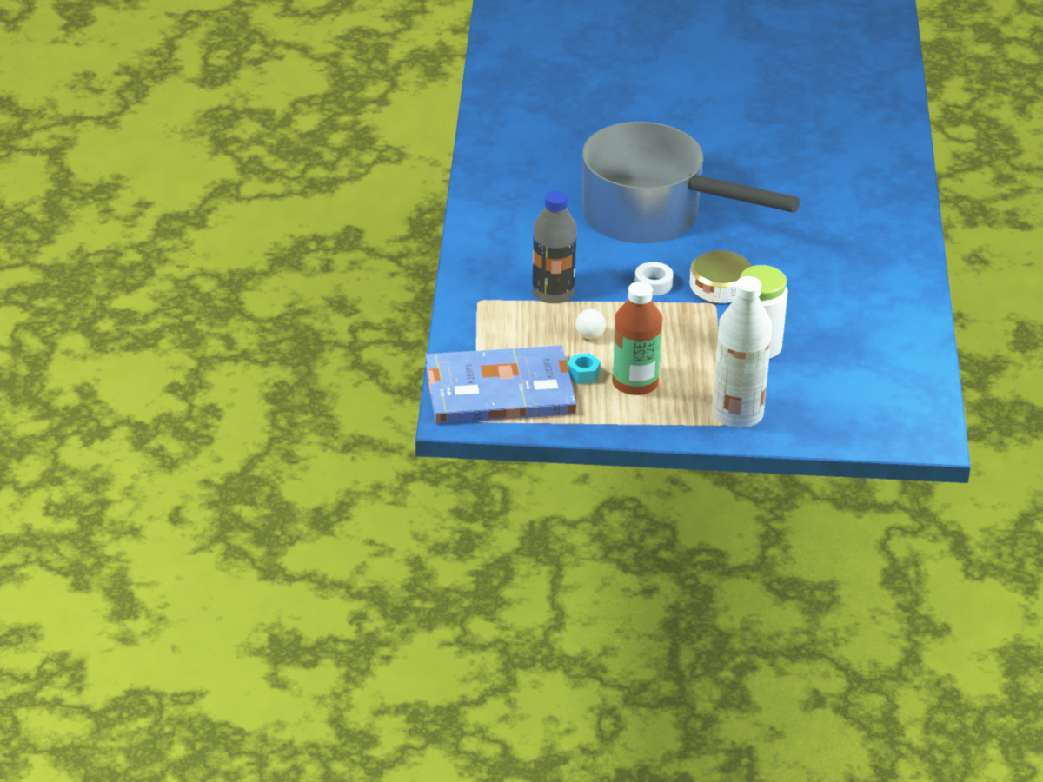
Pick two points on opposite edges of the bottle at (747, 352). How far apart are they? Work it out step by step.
Physical span ≈ 6.5 cm
Edge pixels: (717, 350), (768, 354)
Apparent span = √((768 − 717)² + (354 − 350)²) = 51 px
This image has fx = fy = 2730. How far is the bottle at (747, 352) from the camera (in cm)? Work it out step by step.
Depth = focal length × physical span / apparent span = 2730 × 6.5 / 51 = 347.9 cm
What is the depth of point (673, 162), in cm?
392.4
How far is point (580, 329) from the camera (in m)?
3.640
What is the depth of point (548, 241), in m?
3.656
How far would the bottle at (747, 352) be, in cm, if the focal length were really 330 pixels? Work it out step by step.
Depth = focal length × physical span / apparent span = 330 × 6.5 / 51 = 42.1 cm
